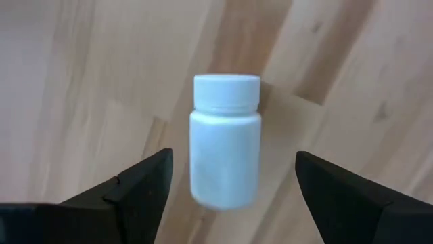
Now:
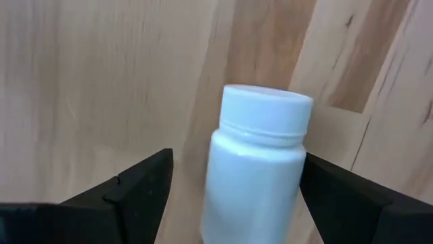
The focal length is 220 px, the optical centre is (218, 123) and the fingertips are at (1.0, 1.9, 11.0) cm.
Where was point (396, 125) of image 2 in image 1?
[351, 119]
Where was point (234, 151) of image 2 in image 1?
[207, 122]
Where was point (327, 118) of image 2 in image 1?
[291, 106]
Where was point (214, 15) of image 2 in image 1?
[209, 11]
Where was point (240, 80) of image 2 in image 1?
[222, 70]
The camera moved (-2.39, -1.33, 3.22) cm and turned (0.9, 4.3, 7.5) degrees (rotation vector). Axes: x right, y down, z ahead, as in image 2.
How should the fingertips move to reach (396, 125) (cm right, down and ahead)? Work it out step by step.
In image 1: (351, 119)
Lens distortion: small
With the camera's turn undone = (351, 119) rotated by (-0.9, -4.3, -7.5) degrees = (328, 107)
Parallax in x = 328 - 396 = -68 px
Pixels from centre = 328 - 218 = 110 px
Depth = (focal length · move right - pixels from centre · move ahead) / parallax = (220 · (-2.39) - 110 · 3.22) / (-68) = (-525.8 - 354.2) / (-68) = -880 / (-68) = 12.9 cm
Right of the camera ≈ 10.6 cm
Down from the camera ≈ 0.1 cm
From the fingertips = (right, down, depth) - fingertips = (10.6, 0.1, 12.9) - (1.0, 1.9, 11.0) = (9.6, -1.8, 1.9) cm
Between the fingers? no
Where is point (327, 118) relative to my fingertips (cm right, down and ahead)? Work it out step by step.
In image 1: (291, 106)
Lens distortion: small
With the camera's turn undone = (291, 106) rotated by (-0.9, -4.3, -7.5) degrees = (271, 102)
Parallax in x = 271 - 327 = -56 px
Pixels from centre = 271 - 218 = 53 px
Depth = (focal length · move right - pixels from centre · move ahead) / parallax = (220 · (-2.39) - 53 · 3.22) / (-56) = (-525.8 - 170.66) / (-56) = -696.46 / (-56) = 12.4 cm
Right of the camera = (x - centre x) · depth / focal length = (327 - 218) · 12.4 / 220 = 6.1 cm
Down from the camera = (y - centre y) · depth / focal length = (118 - 123) · 12.4 / 220 = -0.3 cm
From the fingertips = (right, down, depth) - fingertips = (6.1, -0.3, 12.4) - (1.0, 1.9, 11.0) = (5.1, -2.2, 1.4) cm
Between the fingers? no
